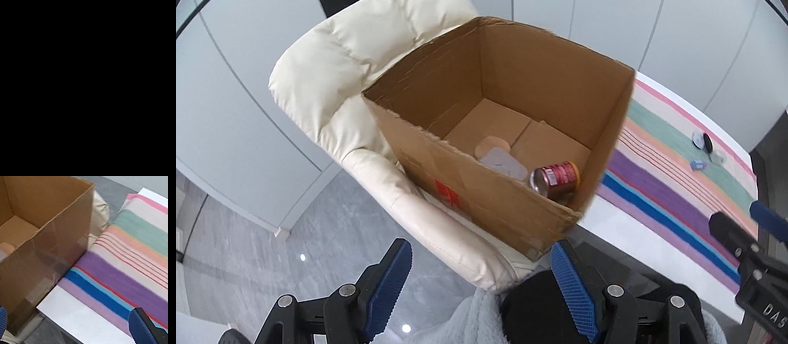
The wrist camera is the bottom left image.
Of the surface at (125,178) and the box at (18,262), the one in front from the camera's view is the box at (18,262).
The surface at (58,317) sits 33.9 cm from the camera.
distance from the box at (18,262) to the surface at (58,317) is roughly 15.9 cm
Looking at the surface at (32,280) and the surface at (132,220), what sits nearer the lens is the surface at (32,280).
Seen from the camera, the surface at (8,197) lies at a depth of 49.9 cm.
The camera depth at the surface at (30,261) is 25.2 cm.
The camera is separated from the surface at (94,259) by 41.6 cm.
Measured point to point, the surface at (30,261) and the surface at (32,280) are 4.5 cm apart.
